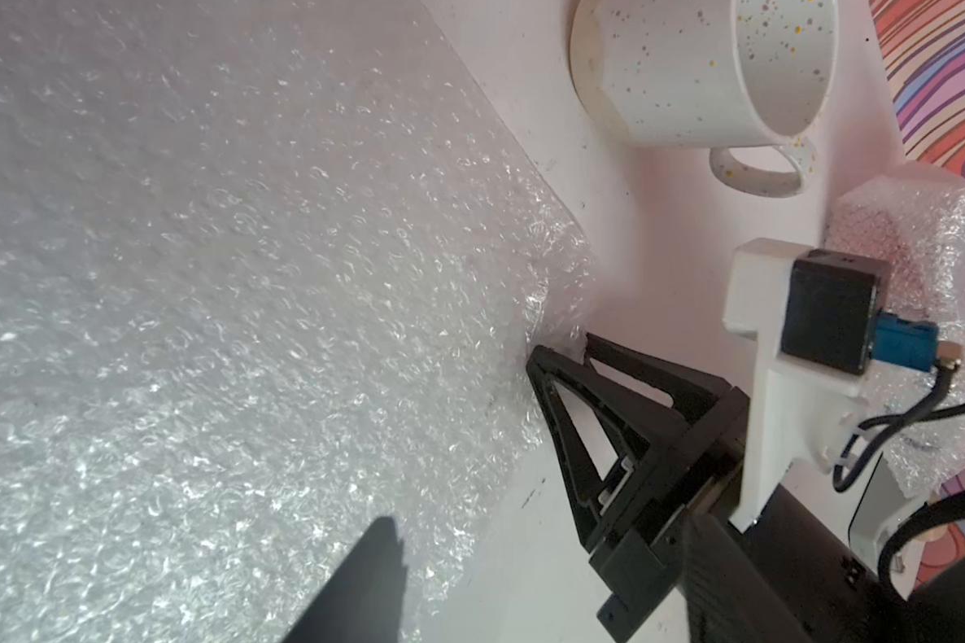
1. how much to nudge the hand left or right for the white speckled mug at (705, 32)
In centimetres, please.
The arm's lateral step to align the jaws with the white speckled mug at (705, 32) is 6 centimetres to the right.
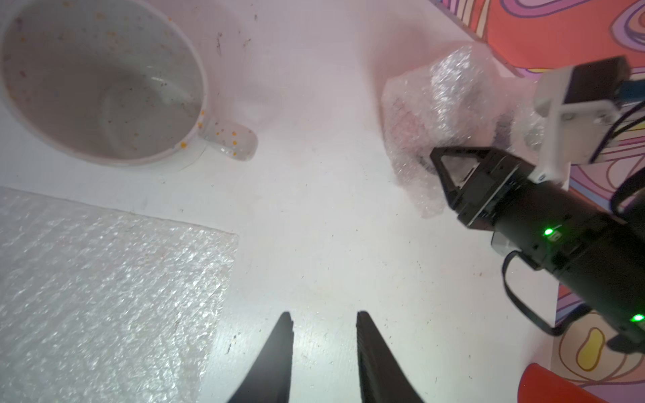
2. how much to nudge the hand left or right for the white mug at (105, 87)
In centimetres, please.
The arm's lateral step to align the jaws with the white mug at (105, 87) is 18 centimetres to the left.
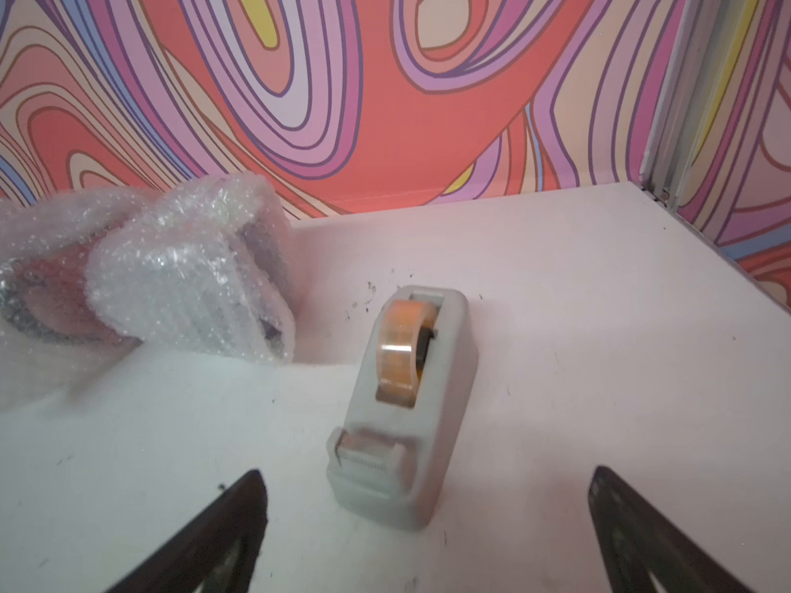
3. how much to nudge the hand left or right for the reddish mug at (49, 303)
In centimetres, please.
The arm's lateral step to align the jaws with the reddish mug at (49, 303) is 28 centimetres to the left.
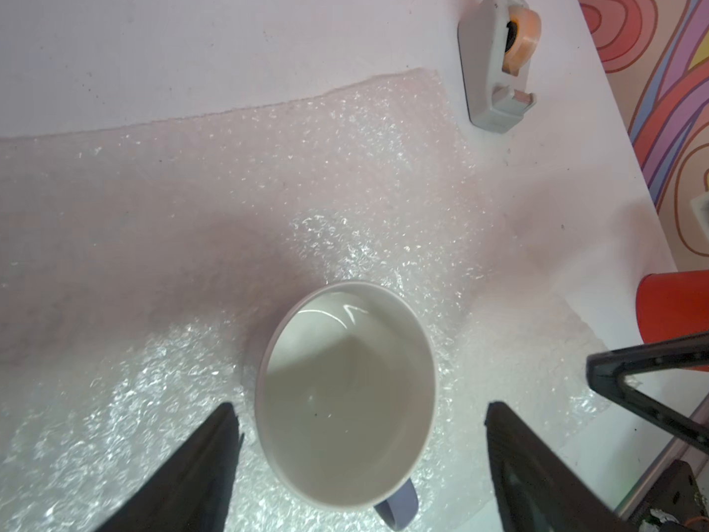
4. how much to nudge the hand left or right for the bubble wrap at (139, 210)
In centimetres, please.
The arm's lateral step to align the jaws with the bubble wrap at (139, 210) is 13 centimetres to the left.
